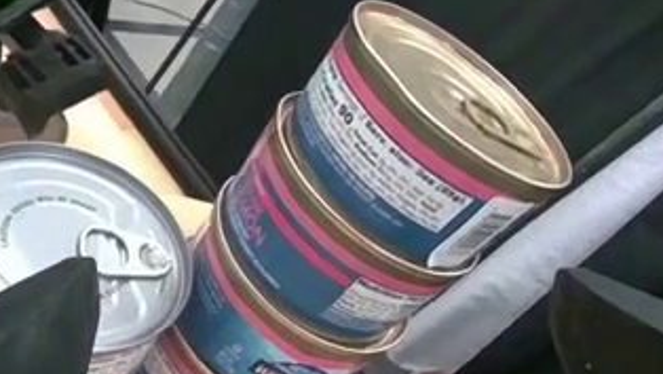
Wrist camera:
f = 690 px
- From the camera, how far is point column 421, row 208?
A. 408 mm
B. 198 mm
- B. 198 mm
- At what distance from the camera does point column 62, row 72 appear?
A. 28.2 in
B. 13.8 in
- B. 13.8 in
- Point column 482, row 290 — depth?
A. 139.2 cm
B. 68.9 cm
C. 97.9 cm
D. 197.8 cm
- A. 139.2 cm
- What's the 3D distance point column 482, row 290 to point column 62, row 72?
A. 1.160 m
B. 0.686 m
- A. 1.160 m
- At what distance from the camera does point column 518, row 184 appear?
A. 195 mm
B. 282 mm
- A. 195 mm
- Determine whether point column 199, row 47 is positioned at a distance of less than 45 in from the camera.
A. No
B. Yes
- A. No
